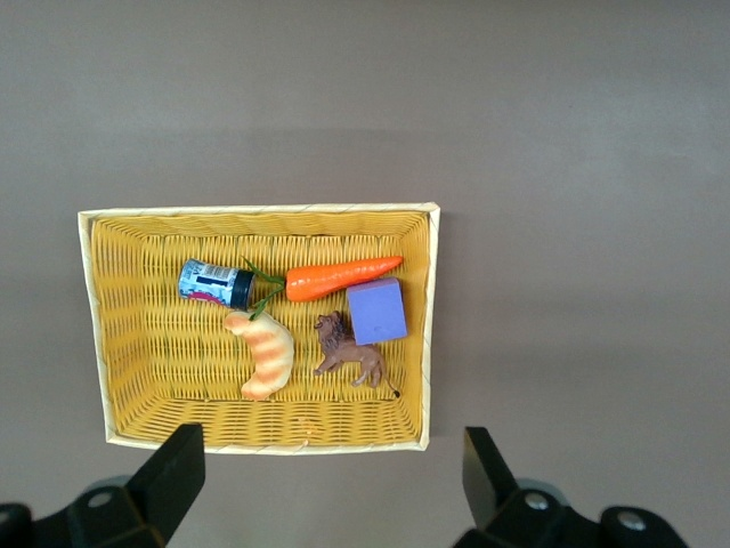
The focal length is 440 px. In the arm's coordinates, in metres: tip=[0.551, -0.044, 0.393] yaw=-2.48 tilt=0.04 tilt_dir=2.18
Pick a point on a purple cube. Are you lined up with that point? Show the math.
Purple cube: at (376, 301)
Where the gripper would land: (356, 277)
Error right in the picture ≈ 0.023 m
Error up in the picture ≈ -0.023 m
Picture right, in the arm's axes = (cos(yaw), sin(yaw)) = (cos(-2.48), sin(-2.48)) = (-0.789, -0.614)
Picture up, in the arm's axes = (-sin(yaw), cos(yaw)) = (0.614, -0.789)
Move = error right × picture right + error up × picture up = 0.023 × (-0.789, -0.614) + (-0.023) × (0.614, -0.789) = (-0.032, 0.004) m
New position = tip + move = (0.551, -0.044) + (-0.032, 0.004) = (0.519, -0.040) m
Length of the move = √((-0.032)² + 0.004²) = 0.032 m
Lined up (within 0.02 m)? 0.032 ≥ 0.02, so no
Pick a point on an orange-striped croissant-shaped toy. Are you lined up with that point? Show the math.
Orange-striped croissant-shaped toy: at (269, 339)
Where the gripper would land: (356, 277)
Error right in the picture ≈ -0.104 m
Error up in the picture ≈ -0.072 m
Picture right, in the arm's axes = (cos(yaw), sin(yaw)) = (cos(-2.48), sin(-2.48)) = (-0.789, -0.614)
Picture up, in the arm's axes = (-sin(yaw), cos(yaw)) = (0.614, -0.789)
Move = error right × picture right + error up × picture up = -0.104 × (-0.789, -0.614) + (-0.072) × (0.614, -0.789) = (0.038, 0.121) m
New position = tip + move = (0.551, -0.044) + (0.038, 0.121) = (0.589, 0.077) m
Length of the move = √(0.038² + 0.121²) = 0.127 m
Lined up (within 0.02 m)? 0.127 ≥ 0.02, so no
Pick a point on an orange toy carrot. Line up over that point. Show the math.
Orange toy carrot: at (305, 284)
Where the gripper would land: (356, 277)
Error right in the picture ≈ -0.060 m
Error up in the picture ≈ -0.007 m
Picture right, in the arm's axes = (cos(yaw), sin(yaw)) = (cos(-2.48), sin(-2.48)) = (-0.789, -0.614)
Picture up, in the arm's axes = (-sin(yaw), cos(yaw)) = (0.614, -0.789)
Move = error right × picture right + error up × picture up = -0.060 × (-0.789, -0.614) + (-0.007) × (0.614, -0.789) = (0.043, 0.042) m
New position = tip + move = (0.551, -0.044) + (0.043, 0.042) = (0.594, -0.002) m
Length of the move = √(0.043² + 0.042²) = 0.060 m
Lined up before moving (within 0.02 m)? 0.060 ≥ 0.02, so no
